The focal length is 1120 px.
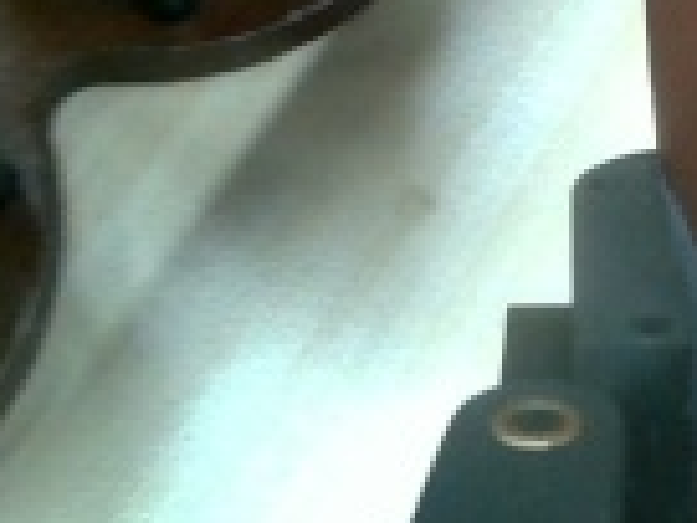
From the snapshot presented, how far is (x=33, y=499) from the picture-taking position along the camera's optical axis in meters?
0.163

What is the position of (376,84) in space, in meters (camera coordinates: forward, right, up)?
(0.182, 0.005, 0.029)

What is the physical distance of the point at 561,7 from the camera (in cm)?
18.7

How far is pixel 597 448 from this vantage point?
0.222 feet

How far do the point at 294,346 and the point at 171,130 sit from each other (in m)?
0.039

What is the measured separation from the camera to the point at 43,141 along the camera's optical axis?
172 millimetres

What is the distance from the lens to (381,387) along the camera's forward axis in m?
0.167

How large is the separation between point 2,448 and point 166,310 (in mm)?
28

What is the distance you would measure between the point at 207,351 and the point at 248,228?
0.019m

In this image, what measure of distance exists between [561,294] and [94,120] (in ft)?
0.251

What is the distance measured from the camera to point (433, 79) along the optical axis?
18.2 cm

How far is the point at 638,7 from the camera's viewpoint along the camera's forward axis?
18.7cm

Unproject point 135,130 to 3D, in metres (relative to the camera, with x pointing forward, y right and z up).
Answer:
(0.180, -0.031, 0.020)

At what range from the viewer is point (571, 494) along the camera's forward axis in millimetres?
64

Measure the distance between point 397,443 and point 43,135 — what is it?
68mm

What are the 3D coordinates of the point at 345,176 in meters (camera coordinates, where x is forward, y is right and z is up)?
(0.177, 0.000, 0.013)

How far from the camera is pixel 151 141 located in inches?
7.06
